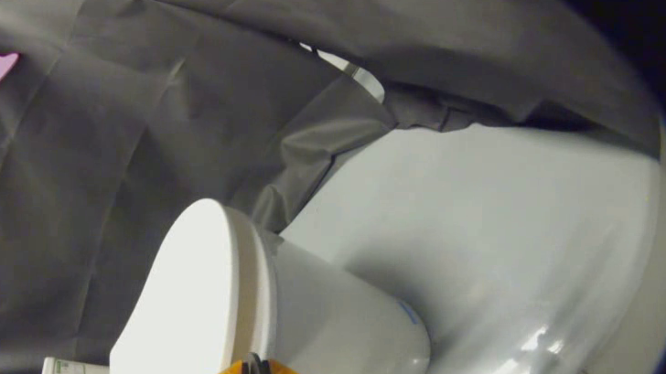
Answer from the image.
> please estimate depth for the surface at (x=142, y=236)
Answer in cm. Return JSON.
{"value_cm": 80.9}
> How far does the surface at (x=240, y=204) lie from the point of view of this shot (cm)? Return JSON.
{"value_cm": 103.4}
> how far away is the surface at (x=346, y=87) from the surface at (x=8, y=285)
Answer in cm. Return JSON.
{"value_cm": 132.9}
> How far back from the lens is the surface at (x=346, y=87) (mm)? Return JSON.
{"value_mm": 839}
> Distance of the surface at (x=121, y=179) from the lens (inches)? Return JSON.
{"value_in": 29.1}
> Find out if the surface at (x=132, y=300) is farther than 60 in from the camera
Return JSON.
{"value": false}
